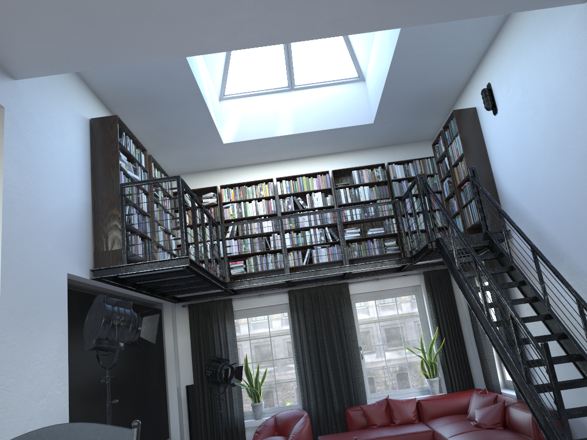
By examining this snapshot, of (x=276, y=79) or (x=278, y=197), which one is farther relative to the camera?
(x=278, y=197)

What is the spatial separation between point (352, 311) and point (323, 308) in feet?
1.50

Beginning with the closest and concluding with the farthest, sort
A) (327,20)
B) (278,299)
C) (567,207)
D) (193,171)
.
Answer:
1. (327,20)
2. (567,207)
3. (278,299)
4. (193,171)

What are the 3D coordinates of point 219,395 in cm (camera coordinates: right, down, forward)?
(-100, 265, 686)

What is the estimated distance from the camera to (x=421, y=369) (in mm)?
7518

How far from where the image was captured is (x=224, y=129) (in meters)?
7.52

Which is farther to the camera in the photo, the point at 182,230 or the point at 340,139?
the point at 340,139

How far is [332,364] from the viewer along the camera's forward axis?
7494 mm

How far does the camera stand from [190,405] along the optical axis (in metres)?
7.26

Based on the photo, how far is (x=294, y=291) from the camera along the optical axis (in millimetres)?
7779

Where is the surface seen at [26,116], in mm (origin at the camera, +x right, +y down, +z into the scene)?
(-2127, -661, 4040)

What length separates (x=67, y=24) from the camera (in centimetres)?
341

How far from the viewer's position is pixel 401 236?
23.4ft

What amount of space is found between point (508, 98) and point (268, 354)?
495 centimetres

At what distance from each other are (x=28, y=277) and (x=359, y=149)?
5785 millimetres

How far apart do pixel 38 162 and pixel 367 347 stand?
546cm

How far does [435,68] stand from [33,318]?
4.99m

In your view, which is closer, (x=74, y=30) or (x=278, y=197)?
(x=74, y=30)

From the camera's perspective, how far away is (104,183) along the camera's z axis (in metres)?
5.18

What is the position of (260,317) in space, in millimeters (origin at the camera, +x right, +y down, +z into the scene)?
(-515, 1835, 7930)

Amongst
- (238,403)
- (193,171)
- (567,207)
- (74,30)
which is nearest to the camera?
(74,30)

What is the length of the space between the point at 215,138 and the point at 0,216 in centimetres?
396

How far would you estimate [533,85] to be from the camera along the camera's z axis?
4946mm
